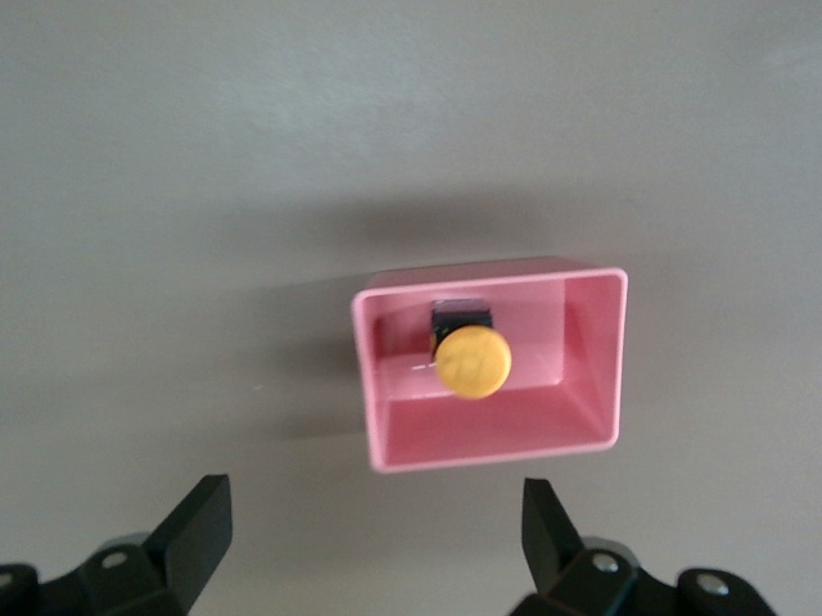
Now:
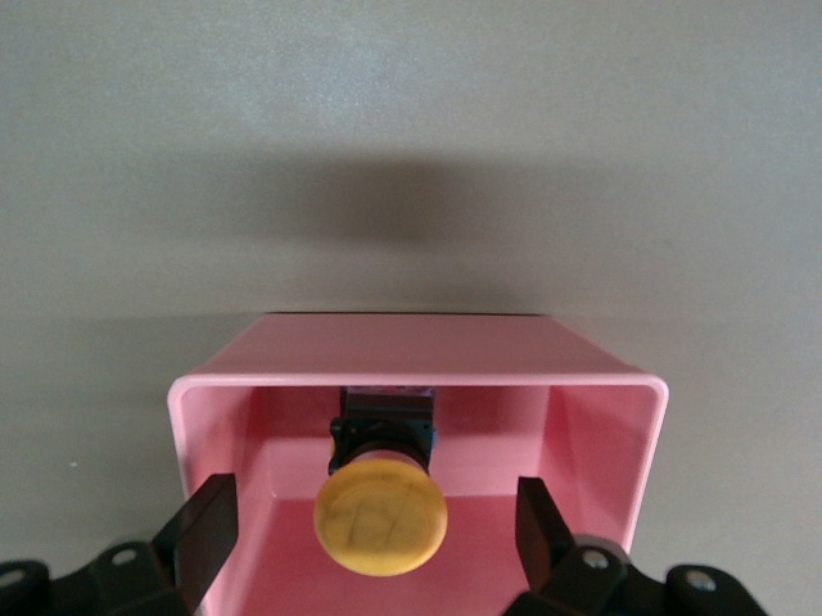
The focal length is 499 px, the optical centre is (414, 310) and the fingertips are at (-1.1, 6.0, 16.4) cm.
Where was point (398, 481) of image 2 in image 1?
[482, 335]
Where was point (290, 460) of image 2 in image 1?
[401, 370]
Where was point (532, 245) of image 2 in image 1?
[541, 213]
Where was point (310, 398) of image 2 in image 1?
[411, 323]
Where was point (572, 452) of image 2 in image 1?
[582, 342]
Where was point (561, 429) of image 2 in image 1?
[575, 335]
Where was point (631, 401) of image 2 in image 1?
[608, 290]
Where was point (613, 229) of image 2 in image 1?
[592, 196]
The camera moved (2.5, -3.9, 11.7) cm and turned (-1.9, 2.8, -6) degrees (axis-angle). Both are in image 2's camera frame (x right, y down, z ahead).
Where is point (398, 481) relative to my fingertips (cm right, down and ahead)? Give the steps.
Match in image 1: (482, 335)
Lens distortion: small
Without the rotation = (482, 335) rotated by (1.9, -2.8, 6) degrees = (455, 324)
Parallax in y = 324 - 481 = -157 px
Pixels from centre = 324 - 310 = 14 px
Depth = (focal length * move down - pixels from centre * move ahead) / parallax = (499 * (-3.9) - 14 * 11.7) / (-157) = (-1946.1 - 163.8) / (-157) = -2109.9 / (-157) = 13.4 cm
Right of the camera = (x - centre x) * depth / focal length = (398 - 414) * 13.4 / 499 = -0.4 cm
Down from the camera = (y - centre y) * depth / focal length = (481 - 310) * 13.4 / 499 = 4.6 cm
From the fingertips = (right, down, depth) - fingertips = (-0.4, 4.6, 13.4) - (-1.1, 6.0, 16.4) = (0.7, -1.4, -3.0) cm
Would closing now pinch that exact spot? maybe
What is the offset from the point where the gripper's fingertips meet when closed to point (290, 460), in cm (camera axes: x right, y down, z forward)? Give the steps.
Match in image 1: (401, 370)
Lens distortion: small
Without the rotation = (401, 370) rotated by (1.9, -2.8, 6) degrees = (371, 350)
Parallax in y = 350 - 460 = -110 px
Pixels from centre = 350 - 310 = 40 px
Depth = (focal length * move down - pixels from centre * move ahead) / parallax = (499 * (-3.9) - 40 * 11.7) / (-110) = (-1946.1 - 468) / (-110) = -2414.1 / (-110) = 21.9 cm
Right of the camera = (x - centre x) * depth / focal length = (290 - 414) * 21.9 / 499 = -5.4 cm
Down from the camera = (y - centre y) * depth / focal length = (460 - 310) * 21.9 / 499 = 6.6 cm
From the fingertips = (right, down, depth) - fingertips = (-5.4, 6.6, 21.9) - (-1.1, 6.0, 16.4) = (-4.3, 0.6, 5.5) cm
Would closing now pinch that exact spot? no
